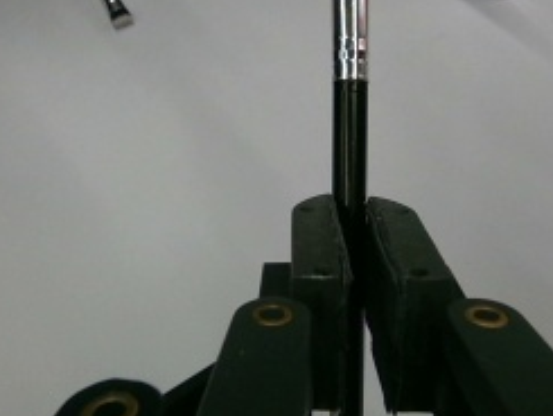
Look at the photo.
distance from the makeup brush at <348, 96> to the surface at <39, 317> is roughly 16 cm
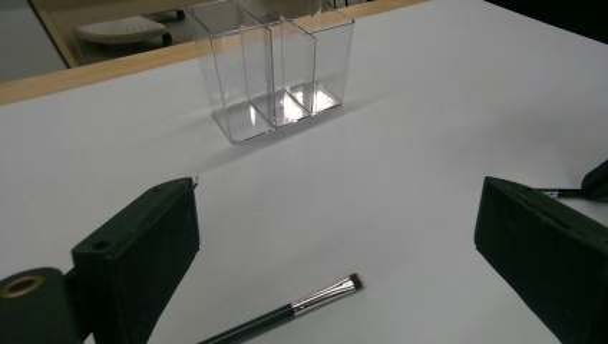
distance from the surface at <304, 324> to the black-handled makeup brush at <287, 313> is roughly 1 cm
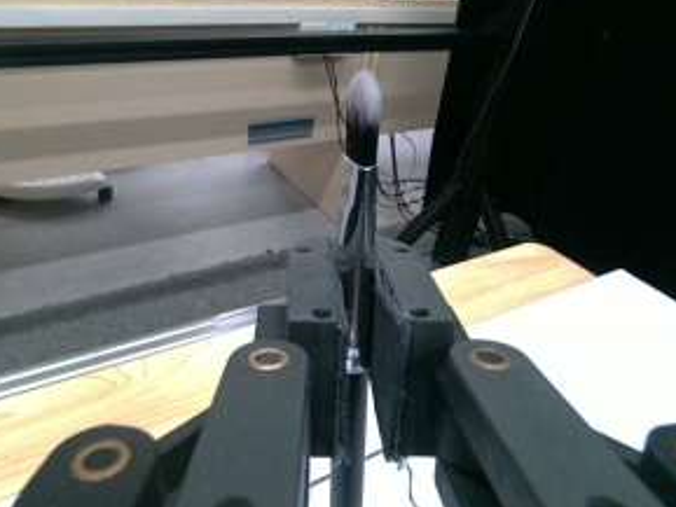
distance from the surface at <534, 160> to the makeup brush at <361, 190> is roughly 157 cm
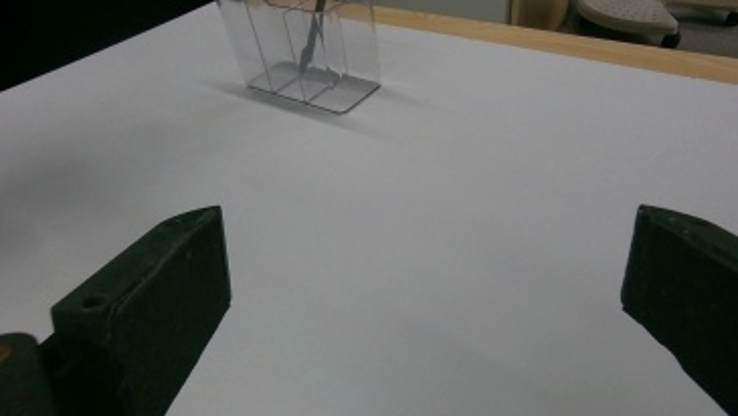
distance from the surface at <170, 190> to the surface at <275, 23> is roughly 15 cm
